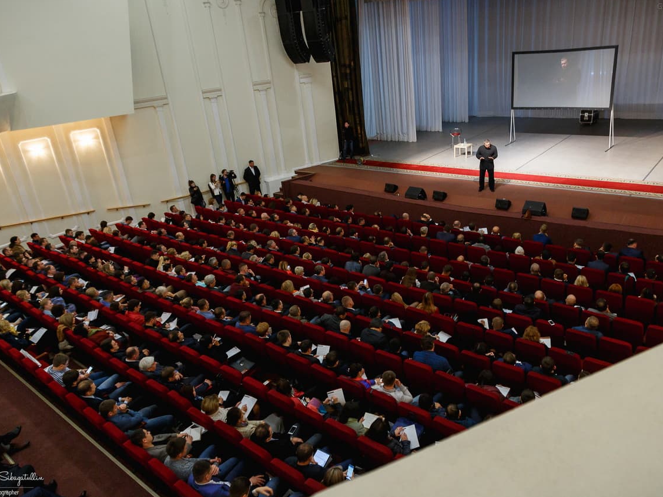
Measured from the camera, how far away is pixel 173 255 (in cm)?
875

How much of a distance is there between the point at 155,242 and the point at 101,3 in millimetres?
5296

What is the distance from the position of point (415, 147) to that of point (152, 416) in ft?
43.3

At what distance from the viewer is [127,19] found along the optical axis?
10.9 meters

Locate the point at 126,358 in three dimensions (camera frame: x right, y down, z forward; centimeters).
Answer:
(-237, 127, 572)

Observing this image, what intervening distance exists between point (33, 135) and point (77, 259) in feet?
14.3

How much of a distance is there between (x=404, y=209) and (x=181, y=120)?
21.5 feet

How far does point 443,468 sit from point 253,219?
1051 cm

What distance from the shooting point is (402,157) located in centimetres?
1539

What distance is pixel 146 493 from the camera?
427cm

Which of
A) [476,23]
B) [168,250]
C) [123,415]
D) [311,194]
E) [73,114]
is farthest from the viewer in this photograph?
[476,23]

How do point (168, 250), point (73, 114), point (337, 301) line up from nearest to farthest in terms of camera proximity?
point (337, 301), point (168, 250), point (73, 114)

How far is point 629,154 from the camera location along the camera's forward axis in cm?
1240

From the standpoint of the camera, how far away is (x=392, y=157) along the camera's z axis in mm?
15598

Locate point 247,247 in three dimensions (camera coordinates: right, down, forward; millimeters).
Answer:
(-1530, -27, 8968)

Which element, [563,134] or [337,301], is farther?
[563,134]

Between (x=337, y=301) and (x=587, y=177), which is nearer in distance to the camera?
(x=337, y=301)

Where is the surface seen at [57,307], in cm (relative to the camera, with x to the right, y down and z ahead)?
(-378, 82, 685)

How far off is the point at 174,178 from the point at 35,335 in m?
7.65

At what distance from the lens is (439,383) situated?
201 inches

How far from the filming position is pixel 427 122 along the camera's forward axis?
18.5m

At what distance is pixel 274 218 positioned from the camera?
34.4 feet
